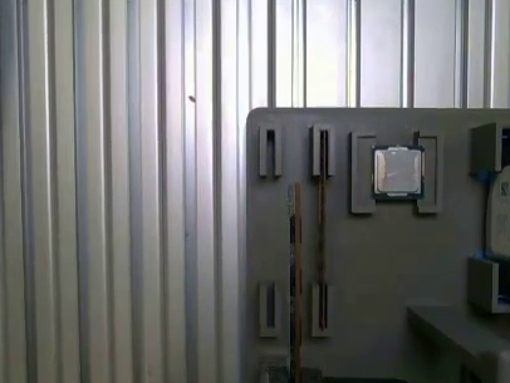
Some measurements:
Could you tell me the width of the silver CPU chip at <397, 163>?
About 33 millimeters across.
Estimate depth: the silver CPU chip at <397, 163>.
It's 340 millimeters away.
